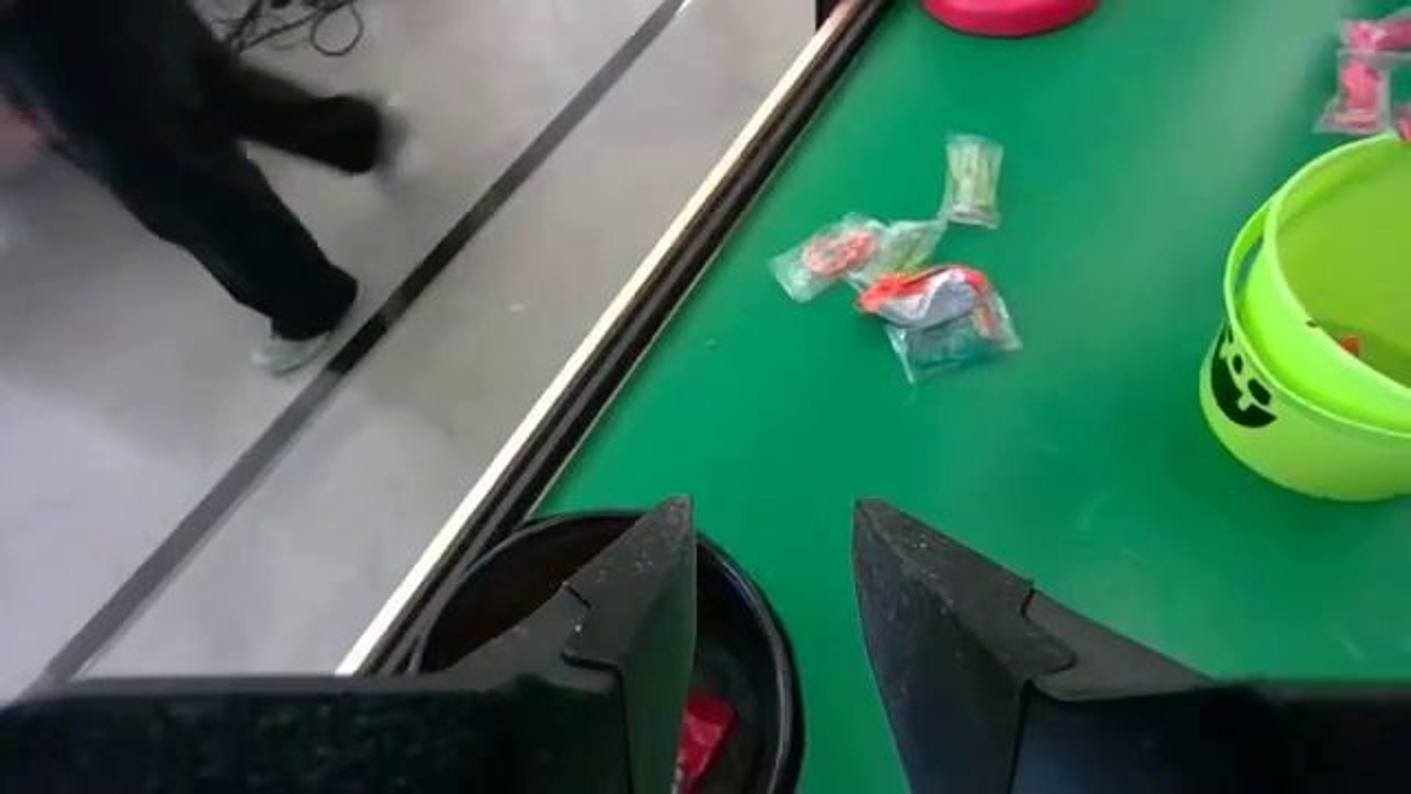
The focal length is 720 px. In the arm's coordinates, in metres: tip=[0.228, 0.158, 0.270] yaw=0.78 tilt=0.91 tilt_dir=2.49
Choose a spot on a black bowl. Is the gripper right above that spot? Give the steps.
Black bowl: at (772, 715)
Going straight down, the gripper lands at: (841, 738)
Gap right in the image ≈ -0.022 m
Gap up in the image ≈ -0.002 m
Image right, in the arm's axes = (cos(yaw), sin(yaw)) = (cos(0.78), sin(0.78)) = (0.711, 0.703)
Image up, in the arm's axes = (-sin(yaw), cos(yaw)) = (-0.703, 0.711)
Move = gap right × image right + gap up × image up = -0.022 × (0.711, 0.703) + (-0.002) × (-0.703, 0.711) = (-0.014, -0.017) m
Goal = tip + move = (0.228, 0.158) + (-0.014, -0.017) = (0.214, 0.141) m
Distance to move = √((-0.014)² + (-0.017)²) = 0.022 m
Lined up (within 0.02 m)? 0.022 ≥ 0.02, so no
